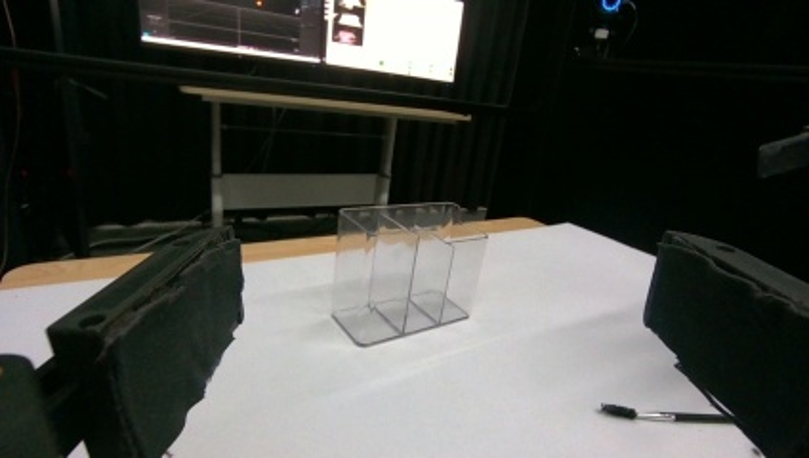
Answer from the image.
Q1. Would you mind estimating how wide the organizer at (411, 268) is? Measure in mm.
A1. 133

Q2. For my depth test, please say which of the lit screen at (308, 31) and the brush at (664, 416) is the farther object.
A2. lit screen

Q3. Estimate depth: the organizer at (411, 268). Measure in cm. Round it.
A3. 34

